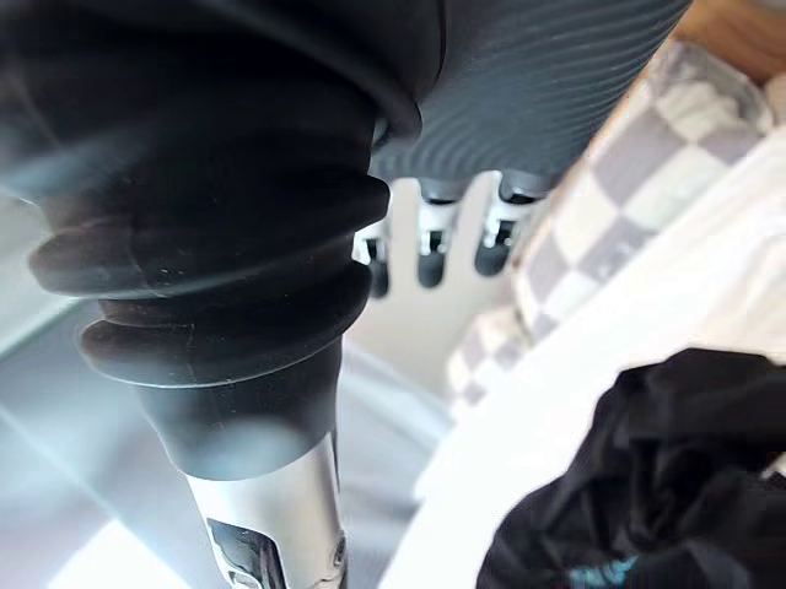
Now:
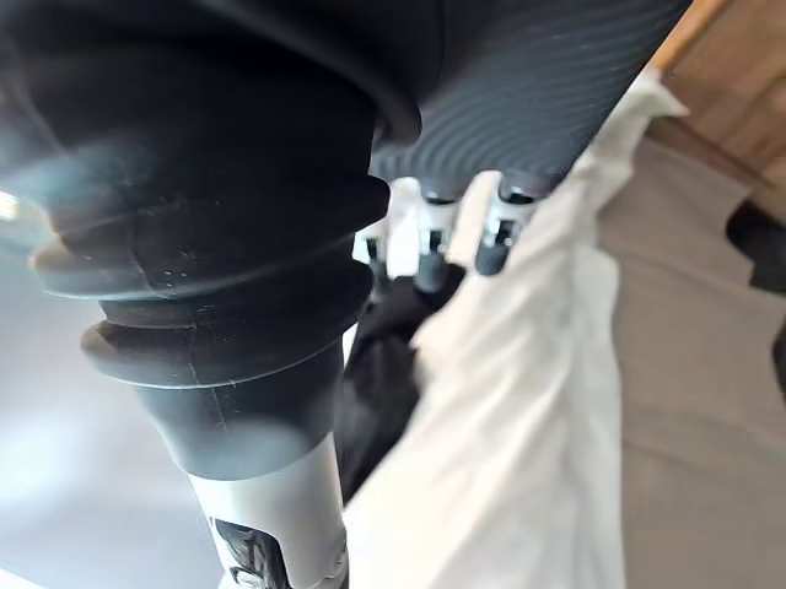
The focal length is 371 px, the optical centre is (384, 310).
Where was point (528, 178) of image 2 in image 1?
on the gripper
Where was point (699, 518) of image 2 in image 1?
out of view
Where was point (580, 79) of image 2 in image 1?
on the gripper
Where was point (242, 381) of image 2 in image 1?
on the gripper
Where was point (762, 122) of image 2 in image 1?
out of view
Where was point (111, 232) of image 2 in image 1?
on the gripper
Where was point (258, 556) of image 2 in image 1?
moved
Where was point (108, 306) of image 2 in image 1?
on the gripper
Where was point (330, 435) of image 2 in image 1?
on the gripper
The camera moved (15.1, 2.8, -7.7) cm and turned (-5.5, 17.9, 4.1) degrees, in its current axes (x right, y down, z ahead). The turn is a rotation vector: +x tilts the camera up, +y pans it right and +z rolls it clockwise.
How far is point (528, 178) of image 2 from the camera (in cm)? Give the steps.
Same point in image 1: it moves with the camera, so can't triangulate
Estimated depth ≈ 10.8 cm
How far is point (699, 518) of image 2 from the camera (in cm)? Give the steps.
Same point in image 1: out of view, so can't triangulate
Estimated depth ≈ 30.8 cm
